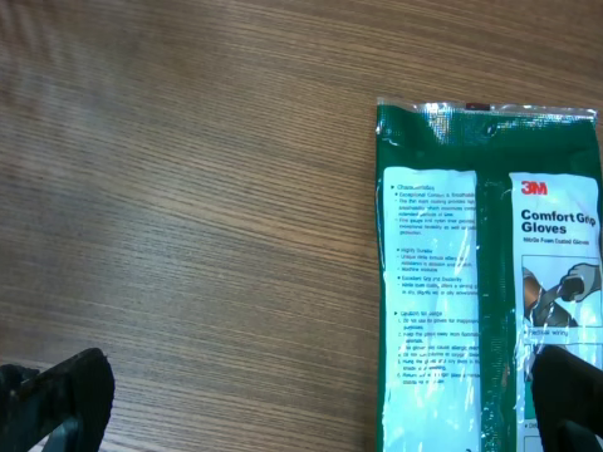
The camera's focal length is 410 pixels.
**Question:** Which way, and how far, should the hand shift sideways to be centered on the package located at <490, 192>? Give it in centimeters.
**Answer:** 9 cm to the right

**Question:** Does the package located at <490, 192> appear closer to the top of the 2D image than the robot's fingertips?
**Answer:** yes

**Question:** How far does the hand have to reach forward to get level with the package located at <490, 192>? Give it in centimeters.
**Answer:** about 14 cm

